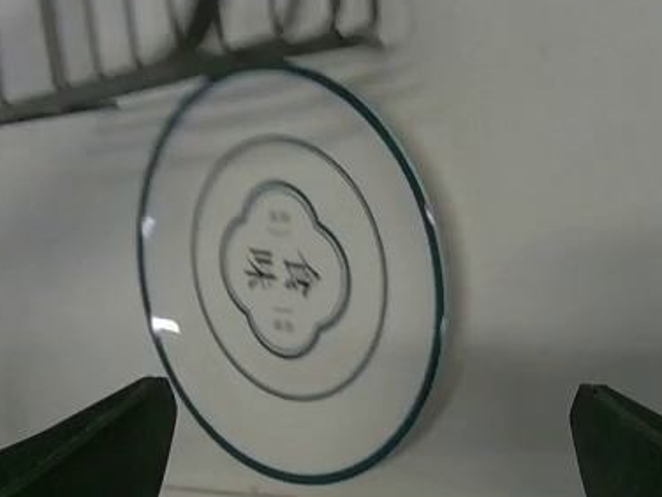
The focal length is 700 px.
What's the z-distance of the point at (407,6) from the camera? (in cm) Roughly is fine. 26cm
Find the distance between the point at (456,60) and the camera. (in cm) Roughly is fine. 25cm
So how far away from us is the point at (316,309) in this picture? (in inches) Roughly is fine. 12in
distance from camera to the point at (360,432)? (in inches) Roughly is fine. 12in
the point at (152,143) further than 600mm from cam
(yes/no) no
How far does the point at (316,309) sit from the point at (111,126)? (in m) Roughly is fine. 0.17m
